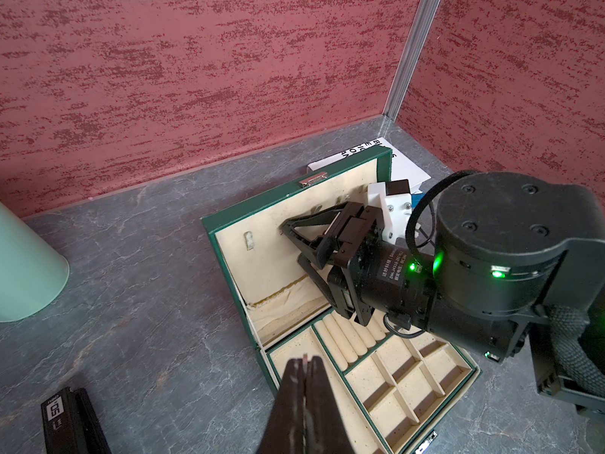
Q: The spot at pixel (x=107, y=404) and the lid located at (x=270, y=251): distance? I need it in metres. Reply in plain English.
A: Looks like 0.27 m.
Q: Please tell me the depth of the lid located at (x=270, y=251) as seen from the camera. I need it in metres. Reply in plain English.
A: It's about 0.29 m away.
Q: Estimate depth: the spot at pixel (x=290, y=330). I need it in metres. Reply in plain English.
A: The spot at pixel (x=290, y=330) sits about 0.32 m away.
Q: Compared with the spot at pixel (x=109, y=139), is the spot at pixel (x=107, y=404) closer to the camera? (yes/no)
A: Yes.
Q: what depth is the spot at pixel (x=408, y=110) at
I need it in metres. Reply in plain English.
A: About 0.77 m from the camera.
